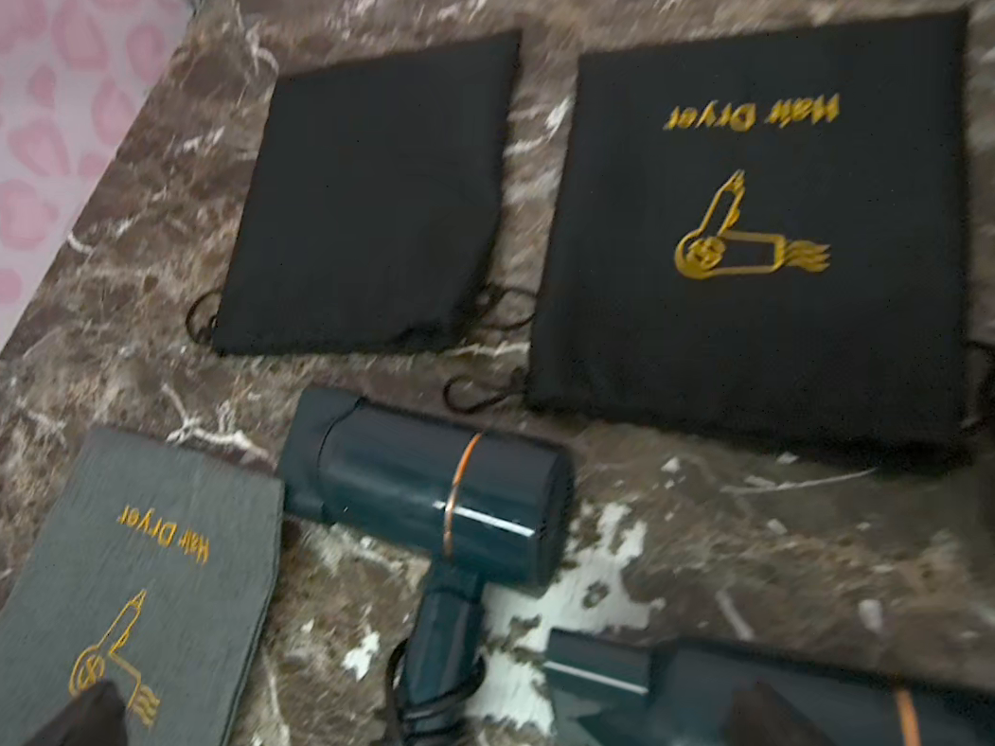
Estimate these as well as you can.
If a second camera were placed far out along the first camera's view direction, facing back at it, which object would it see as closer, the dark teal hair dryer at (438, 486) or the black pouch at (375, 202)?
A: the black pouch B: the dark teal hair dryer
A
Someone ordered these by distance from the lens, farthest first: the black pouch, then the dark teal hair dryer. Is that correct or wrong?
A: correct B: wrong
A
